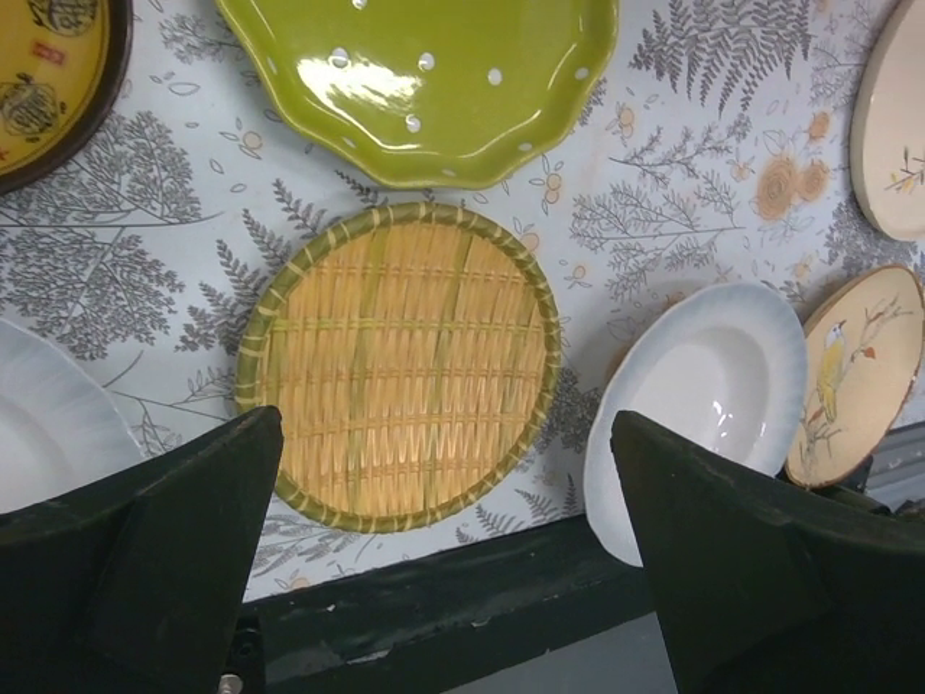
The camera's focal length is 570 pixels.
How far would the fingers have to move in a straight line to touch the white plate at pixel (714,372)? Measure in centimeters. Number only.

33.1

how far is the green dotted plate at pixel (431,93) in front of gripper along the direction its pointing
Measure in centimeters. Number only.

18.3

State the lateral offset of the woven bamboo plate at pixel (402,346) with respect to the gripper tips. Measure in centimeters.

left by 2.5

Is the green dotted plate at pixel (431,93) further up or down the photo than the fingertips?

up

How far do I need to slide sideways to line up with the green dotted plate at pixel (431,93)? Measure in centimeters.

left by 0.9

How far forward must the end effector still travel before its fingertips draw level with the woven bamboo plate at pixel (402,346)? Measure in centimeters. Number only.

11.2

